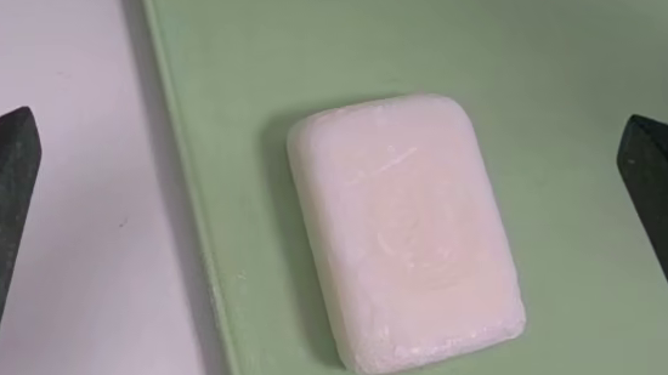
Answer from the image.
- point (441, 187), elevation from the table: 0.029 m
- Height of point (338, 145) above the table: 0.029 m
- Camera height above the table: 0.266 m
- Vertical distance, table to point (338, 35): 0.000 m
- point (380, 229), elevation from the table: 0.029 m
